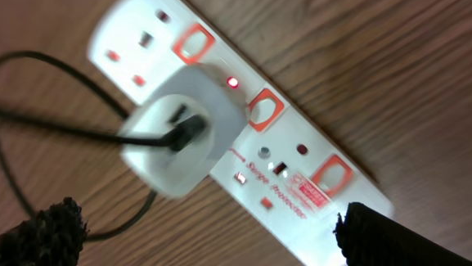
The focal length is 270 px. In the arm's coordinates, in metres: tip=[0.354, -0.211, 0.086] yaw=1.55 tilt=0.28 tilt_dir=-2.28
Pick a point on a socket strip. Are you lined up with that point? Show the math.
Socket strip: pixel (283, 171)
Going straight down, the gripper lands at: (241, 149)
Error right in the picture ~ 0.025 m
Error up in the picture ~ -0.010 m
Picture right, in the arm's axes = (cos(yaw), sin(yaw)) = (cos(1.55), sin(1.55)) = (0.021, 1.000)
Picture up, in the arm's axes = (-sin(yaw), cos(yaw)) = (-1.000, 0.021)
Move = error right * picture right + error up * picture up = 0.025 * (0.021, 1.000) + (-0.010) * (-1.000, 0.021) = (0.011, 0.025) m
Target = tip + move = (0.354, -0.211) + (0.011, 0.025) = (0.365, -0.186) m
Distance to move = sqrt(0.011**2 + 0.025**2) = 0.027 m
Lined up (within 0.02 m)? 0.027 >= 0.02, so no
